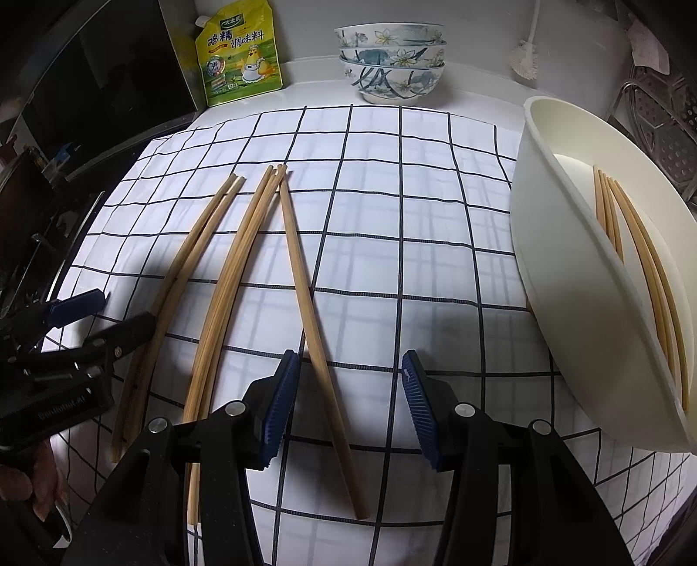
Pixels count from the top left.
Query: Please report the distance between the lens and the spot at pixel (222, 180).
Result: 19.4 centimeters.
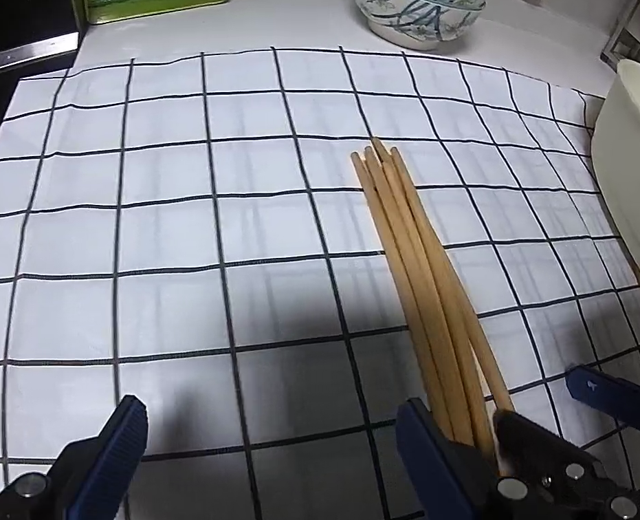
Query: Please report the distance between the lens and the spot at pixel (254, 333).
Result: 16.5 centimeters.
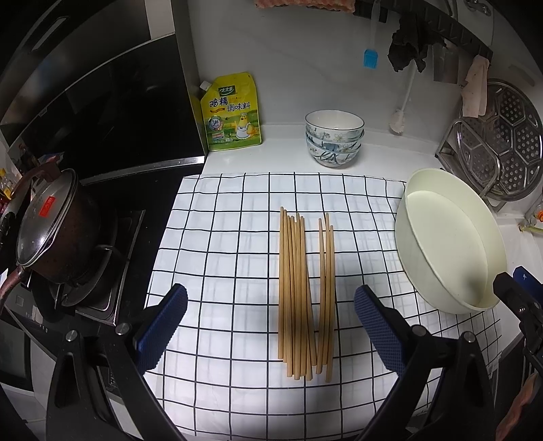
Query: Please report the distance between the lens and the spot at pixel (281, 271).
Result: 29.2 centimeters.
